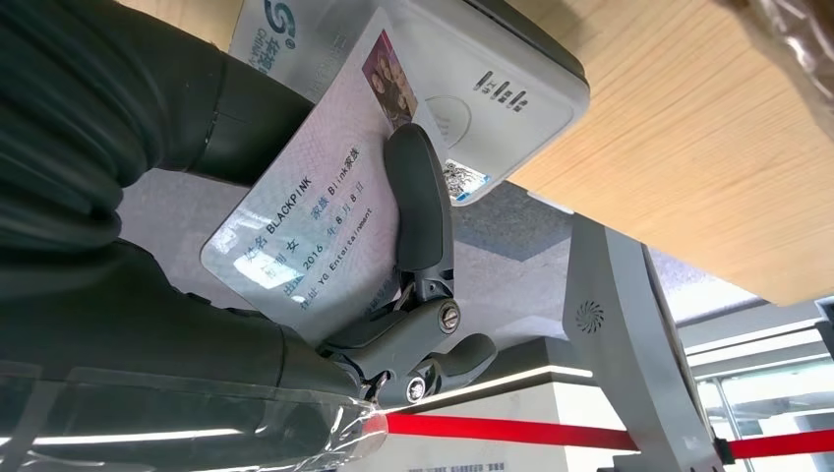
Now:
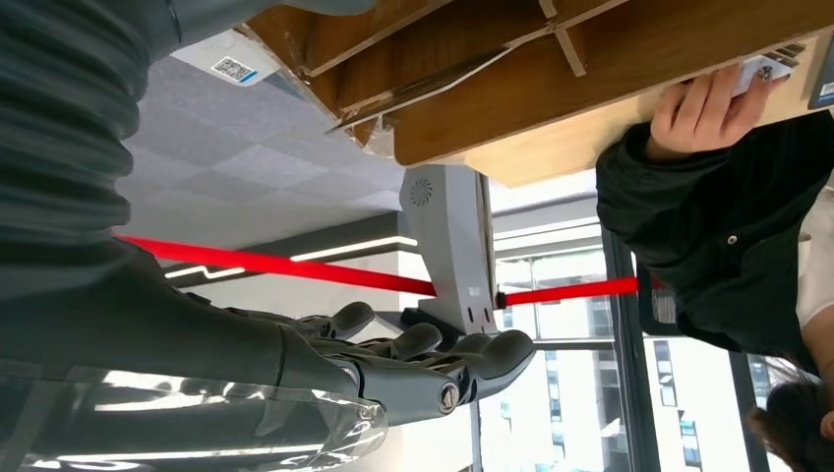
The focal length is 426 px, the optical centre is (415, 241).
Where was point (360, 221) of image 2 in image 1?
[503, 351]
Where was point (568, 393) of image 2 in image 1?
out of view
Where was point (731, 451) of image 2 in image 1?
out of view
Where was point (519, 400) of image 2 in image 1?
out of view
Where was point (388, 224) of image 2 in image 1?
[537, 352]
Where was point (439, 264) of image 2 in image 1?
[634, 406]
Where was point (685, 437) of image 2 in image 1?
out of view
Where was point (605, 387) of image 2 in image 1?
out of view
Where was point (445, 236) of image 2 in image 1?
[633, 369]
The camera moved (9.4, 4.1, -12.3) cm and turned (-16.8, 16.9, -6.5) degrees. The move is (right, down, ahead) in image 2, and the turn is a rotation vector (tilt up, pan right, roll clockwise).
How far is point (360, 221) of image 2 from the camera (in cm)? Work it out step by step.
Match in image 1: (503, 351)
Lens distortion: small
Without the rotation = (503, 351) rotated by (16.8, -16.9, 6.5) degrees = (369, 224)
Shift in x = 369 − 360 = 9 px, too small to triangulate
Estimated depth ≈ 353.5 cm
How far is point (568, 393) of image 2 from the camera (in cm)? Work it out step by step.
Match in image 1: out of view, so can't triangulate
Estimated depth ≈ 351.9 cm
